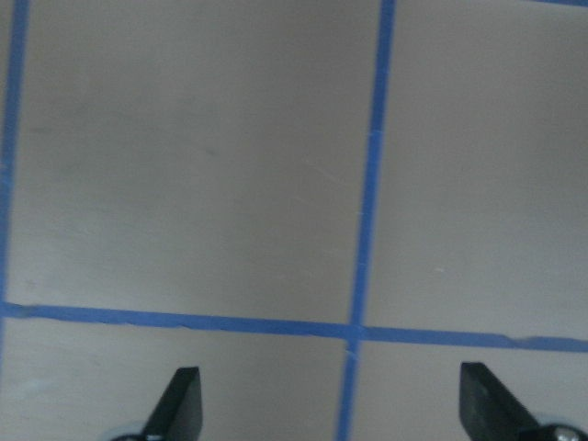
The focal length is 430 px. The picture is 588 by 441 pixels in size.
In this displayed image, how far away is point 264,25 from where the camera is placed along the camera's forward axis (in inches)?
11.03

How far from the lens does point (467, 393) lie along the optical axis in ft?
0.457

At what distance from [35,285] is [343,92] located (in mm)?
240

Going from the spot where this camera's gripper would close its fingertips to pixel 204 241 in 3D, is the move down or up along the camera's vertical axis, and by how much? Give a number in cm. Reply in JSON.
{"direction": "up", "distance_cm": 4.4}

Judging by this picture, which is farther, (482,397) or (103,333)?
(103,333)

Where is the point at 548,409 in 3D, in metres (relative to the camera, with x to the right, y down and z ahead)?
(0.179, 0.134, 0.301)

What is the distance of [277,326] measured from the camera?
0.289 m

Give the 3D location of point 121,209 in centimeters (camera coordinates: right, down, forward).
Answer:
(-11.5, -0.7, 28.1)

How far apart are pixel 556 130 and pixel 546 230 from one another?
2.70 inches

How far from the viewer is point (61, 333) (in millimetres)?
283

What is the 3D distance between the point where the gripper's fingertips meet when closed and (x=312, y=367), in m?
0.138

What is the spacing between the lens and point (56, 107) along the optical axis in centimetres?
27.7

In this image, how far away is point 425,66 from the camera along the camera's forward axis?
0.939 feet

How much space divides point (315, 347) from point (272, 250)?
7.3 centimetres

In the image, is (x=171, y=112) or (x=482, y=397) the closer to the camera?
(x=482, y=397)

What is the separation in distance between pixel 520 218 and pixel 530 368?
0.349ft

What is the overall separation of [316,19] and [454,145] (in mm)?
124

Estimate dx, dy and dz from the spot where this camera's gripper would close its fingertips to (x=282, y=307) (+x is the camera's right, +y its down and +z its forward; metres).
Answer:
(-0.021, 0.001, 0.129)

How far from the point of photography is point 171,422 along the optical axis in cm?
11.3

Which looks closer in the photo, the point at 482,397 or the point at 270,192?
the point at 482,397

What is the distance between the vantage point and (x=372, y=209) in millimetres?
289

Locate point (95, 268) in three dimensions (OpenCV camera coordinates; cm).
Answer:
(-13.3, 3.2, 28.2)

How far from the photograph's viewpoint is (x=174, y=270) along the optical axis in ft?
0.933

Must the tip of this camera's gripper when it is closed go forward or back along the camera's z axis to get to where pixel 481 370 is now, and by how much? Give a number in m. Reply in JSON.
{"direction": "back", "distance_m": 0.024}

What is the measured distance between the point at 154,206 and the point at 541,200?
263 millimetres
